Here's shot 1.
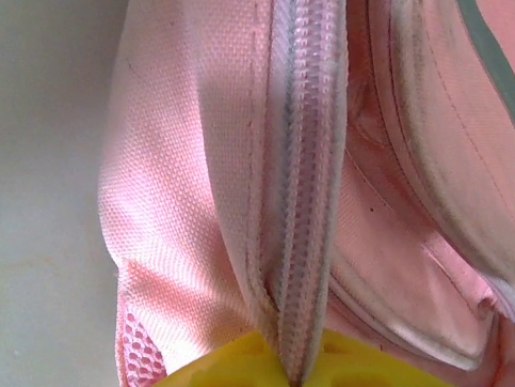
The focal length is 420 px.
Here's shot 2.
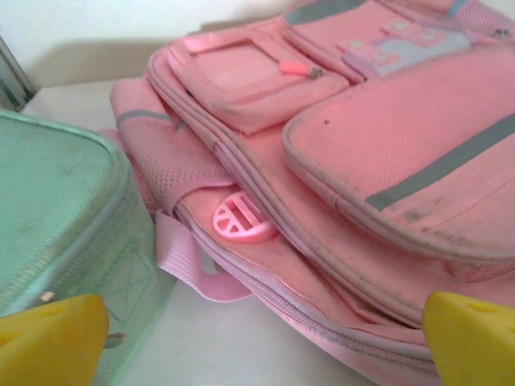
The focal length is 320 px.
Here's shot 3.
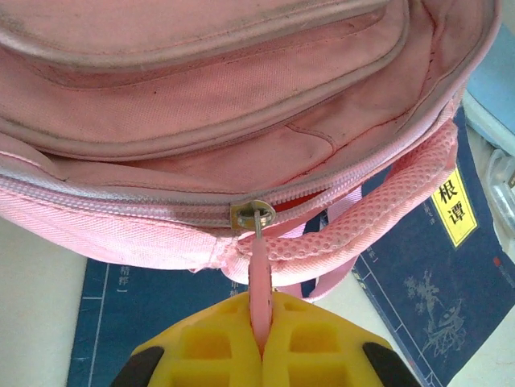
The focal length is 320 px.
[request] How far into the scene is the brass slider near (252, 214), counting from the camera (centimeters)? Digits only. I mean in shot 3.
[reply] 9.8
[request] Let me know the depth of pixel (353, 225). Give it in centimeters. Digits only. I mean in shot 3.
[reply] 11.5
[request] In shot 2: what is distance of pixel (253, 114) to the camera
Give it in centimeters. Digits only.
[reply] 21.5
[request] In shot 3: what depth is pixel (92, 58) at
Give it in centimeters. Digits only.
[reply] 11.2
